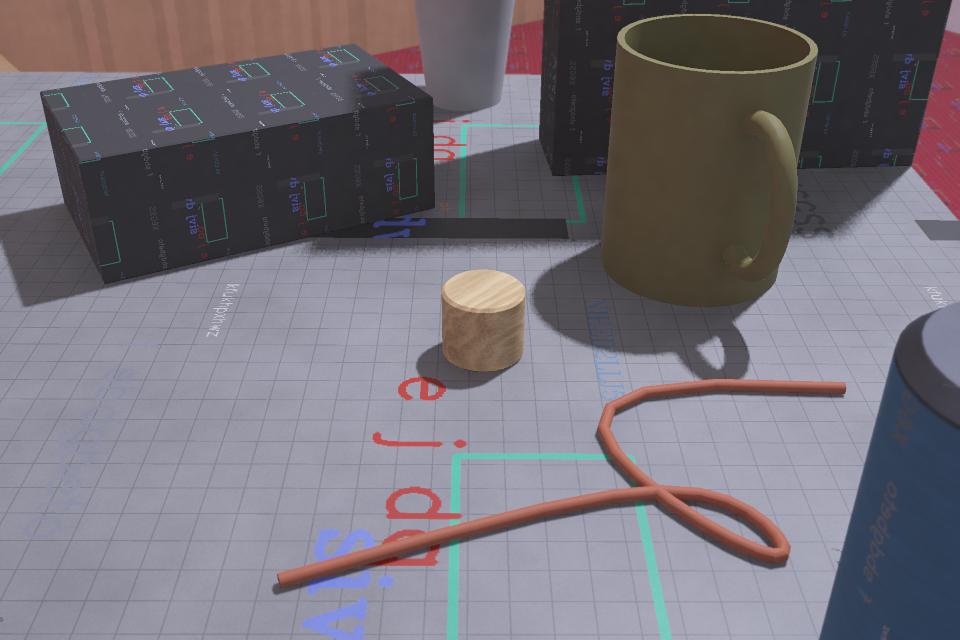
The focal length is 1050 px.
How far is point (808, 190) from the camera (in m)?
0.573
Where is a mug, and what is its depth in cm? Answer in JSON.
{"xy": [704, 156], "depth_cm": 43.0}
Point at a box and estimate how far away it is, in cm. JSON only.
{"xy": [238, 156], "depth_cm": 48.2}
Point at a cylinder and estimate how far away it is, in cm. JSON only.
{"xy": [483, 320], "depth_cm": 40.8}
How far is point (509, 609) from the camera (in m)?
0.316
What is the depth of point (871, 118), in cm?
58.4
